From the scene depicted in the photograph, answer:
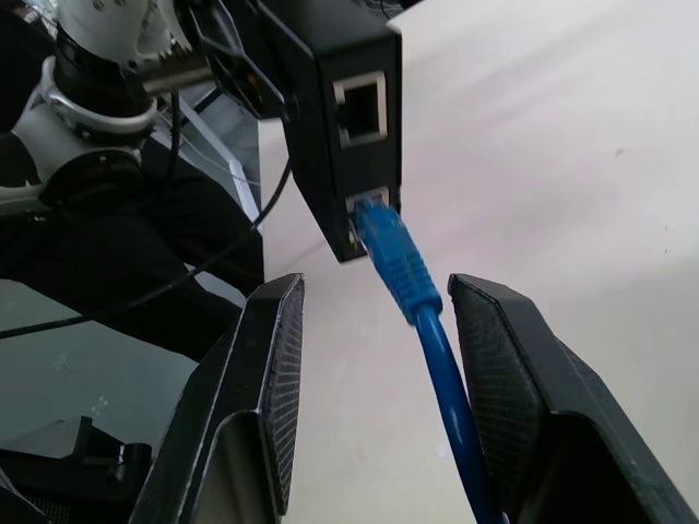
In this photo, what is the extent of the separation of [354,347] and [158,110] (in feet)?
0.718

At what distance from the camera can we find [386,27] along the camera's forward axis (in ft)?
0.281

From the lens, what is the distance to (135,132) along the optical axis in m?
0.279

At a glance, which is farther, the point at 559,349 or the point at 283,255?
the point at 283,255

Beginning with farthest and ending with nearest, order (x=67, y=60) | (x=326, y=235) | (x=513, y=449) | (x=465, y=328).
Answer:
(x=67, y=60) → (x=326, y=235) → (x=465, y=328) → (x=513, y=449)

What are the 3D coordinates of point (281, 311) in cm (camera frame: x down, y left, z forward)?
(0.9, 1.1, 7.5)

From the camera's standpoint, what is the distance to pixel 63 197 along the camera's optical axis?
0.281 meters

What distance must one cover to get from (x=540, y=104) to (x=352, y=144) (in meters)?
0.251

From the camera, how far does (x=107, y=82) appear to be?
9.71 inches

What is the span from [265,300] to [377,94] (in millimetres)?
49

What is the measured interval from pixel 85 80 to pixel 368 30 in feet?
0.743

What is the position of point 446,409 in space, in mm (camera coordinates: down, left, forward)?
(28, -19, 81)

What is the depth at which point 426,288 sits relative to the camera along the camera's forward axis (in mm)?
102

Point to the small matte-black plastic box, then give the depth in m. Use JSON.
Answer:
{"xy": [344, 108], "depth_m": 0.090}

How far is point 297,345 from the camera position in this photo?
0.088 metres

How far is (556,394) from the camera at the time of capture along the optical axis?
0.058 metres

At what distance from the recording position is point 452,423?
79 millimetres

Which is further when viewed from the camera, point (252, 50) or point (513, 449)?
point (252, 50)
